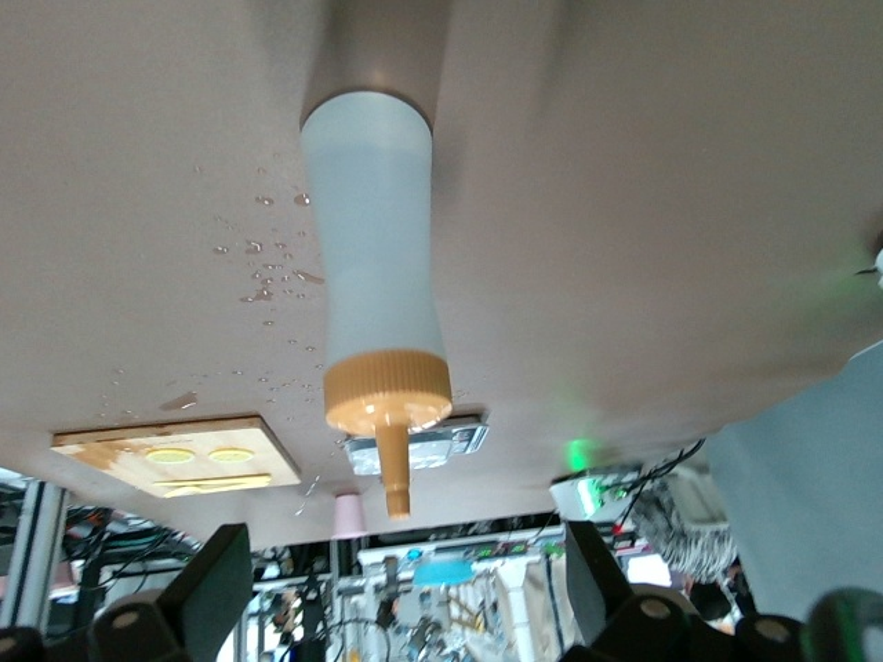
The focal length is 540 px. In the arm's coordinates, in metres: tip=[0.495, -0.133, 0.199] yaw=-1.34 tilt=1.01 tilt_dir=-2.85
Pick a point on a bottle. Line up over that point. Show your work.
Bottle: pixel (369, 261)
Spot straight below the gripper: (372, 66)
Error right in the image ≈ -0.009 m
Error up in the image ≈ -0.024 m
Image right, in the arm's axes = (cos(yaw), sin(yaw)) = (cos(-1.34), sin(-1.34)) = (0.229, -0.973)
Image up, in the arm's axes = (-sin(yaw), cos(yaw)) = (0.973, 0.229)
Move = error right × image right + error up × image up = -0.009 × (0.229, -0.973) + (-0.024) × (0.973, 0.229) = (-0.025, 0.003) m
Target = tip + move = (0.495, -0.133) + (-0.025, 0.003) = (0.470, -0.130) m
Distance to move = √((-0.025)² + 0.003²) = 0.025 m
Lined up before moving (within 0.02 m)? 0.025 ≥ 0.02, so no
